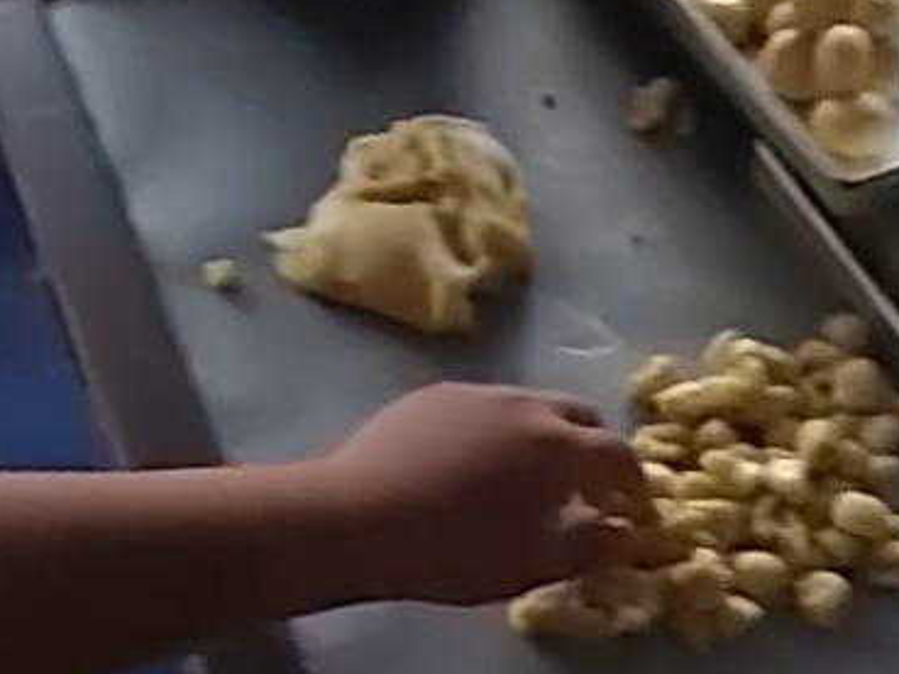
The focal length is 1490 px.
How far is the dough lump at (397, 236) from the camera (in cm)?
75.3
